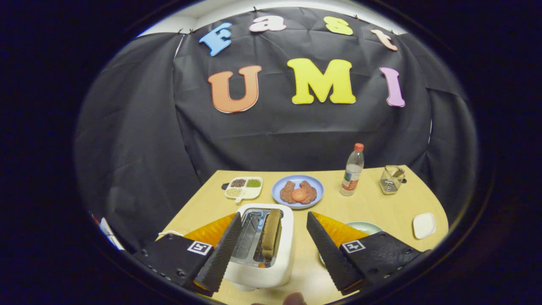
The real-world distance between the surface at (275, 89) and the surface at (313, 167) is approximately 0.552 m.
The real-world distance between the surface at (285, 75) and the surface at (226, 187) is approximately 0.714 m.
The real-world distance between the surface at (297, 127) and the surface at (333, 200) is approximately 0.458 m.
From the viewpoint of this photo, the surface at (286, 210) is 0.254 m away.
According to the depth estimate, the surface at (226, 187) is 0.586 m from the camera.
